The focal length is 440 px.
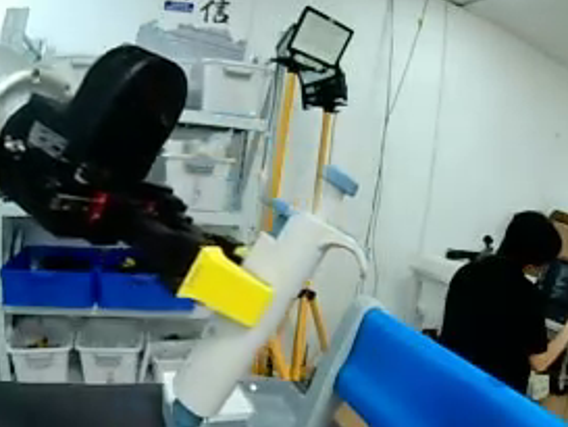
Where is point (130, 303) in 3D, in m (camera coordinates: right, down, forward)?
(-0.637, 0.352, 1.709)

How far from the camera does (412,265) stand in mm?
2501

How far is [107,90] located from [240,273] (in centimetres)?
11.7

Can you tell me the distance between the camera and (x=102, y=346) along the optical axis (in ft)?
6.337

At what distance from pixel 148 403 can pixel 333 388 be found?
1.370ft

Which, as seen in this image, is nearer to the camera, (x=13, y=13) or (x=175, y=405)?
(x=175, y=405)

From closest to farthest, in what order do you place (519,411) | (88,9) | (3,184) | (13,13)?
1. (519,411)
2. (3,184)
3. (13,13)
4. (88,9)

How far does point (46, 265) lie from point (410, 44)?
2.496 m

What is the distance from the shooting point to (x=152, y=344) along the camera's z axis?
197.0 cm

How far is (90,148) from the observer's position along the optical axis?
0.212 metres

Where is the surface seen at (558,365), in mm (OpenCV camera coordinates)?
(1971, 980, 2546)

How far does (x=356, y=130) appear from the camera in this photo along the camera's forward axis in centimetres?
258.4

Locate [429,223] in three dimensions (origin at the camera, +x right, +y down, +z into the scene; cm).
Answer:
(96.7, 4.5, 282.8)

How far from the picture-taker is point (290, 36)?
64.21 inches

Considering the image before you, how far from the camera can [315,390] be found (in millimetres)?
319

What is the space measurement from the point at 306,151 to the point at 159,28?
108.2 cm

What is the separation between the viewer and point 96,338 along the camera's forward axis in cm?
196.0

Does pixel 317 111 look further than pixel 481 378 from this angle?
Yes

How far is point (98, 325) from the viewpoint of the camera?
1.990 m

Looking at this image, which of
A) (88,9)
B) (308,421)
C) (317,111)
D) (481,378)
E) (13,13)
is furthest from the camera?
(317,111)

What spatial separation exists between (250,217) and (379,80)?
1321 mm

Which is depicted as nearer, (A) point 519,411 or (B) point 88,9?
(A) point 519,411

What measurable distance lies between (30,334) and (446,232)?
2628 mm
